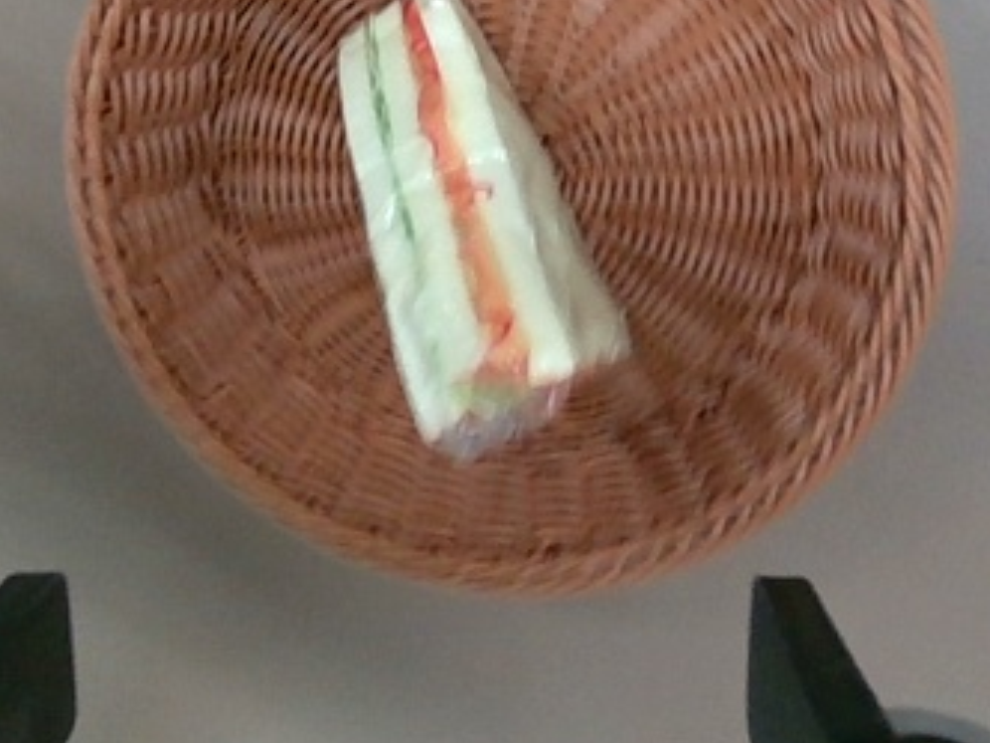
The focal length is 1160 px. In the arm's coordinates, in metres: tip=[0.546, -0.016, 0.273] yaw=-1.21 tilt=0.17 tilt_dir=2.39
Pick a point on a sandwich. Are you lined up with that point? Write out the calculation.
Sandwich: at (472, 219)
Where the gripper would land: (552, 257)
Error right in the image: about -0.024 m
Error up in the image: about 0.010 m
Image right, in the arm's axes = (cos(yaw), sin(yaw)) = (cos(-1.21), sin(-1.21)) = (0.353, -0.936)
Image up, in the arm's axes = (-sin(yaw), cos(yaw)) = (0.936, 0.353)
Move = error right * image right + error up * image up = -0.024 * (0.353, -0.936) + 0.010 * (0.936, 0.353) = (0.001, 0.026) m
Goal = tip + move = (0.546, -0.016) + (0.001, 0.026) = (0.547, 0.010) m
Length of the move = sqrt(0.001^2 + 0.026^2) = 0.026 m
Lined up (within 0.02 m)? 0.026 >= 0.02, so no
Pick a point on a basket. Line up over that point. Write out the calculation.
Basket: at (797, 58)
Where the gripper would land: (552, 257)
Error right in the image: about 0.074 m
Error up in the image: about 0.049 m
Image right, in the arm's axes = (cos(yaw), sin(yaw)) = (cos(-1.21), sin(-1.21)) = (0.353, -0.936)
Image up, in the arm's axes = (-sin(yaw), cos(yaw)) = (0.936, 0.353)
Move = error right * image right + error up * image up = 0.074 * (0.353, -0.936) + 0.049 * (0.936, 0.353) = (0.072, -0.052) m
Goal = tip + move = (0.546, -0.016) + (0.072, -0.052) = (0.618, -0.068) m
Length of the move = sqrt(0.072^2 + (-0.052)^2) = 0.089 m
Lined up already (within 0.02 m)? 0.089 >= 0.02, so no
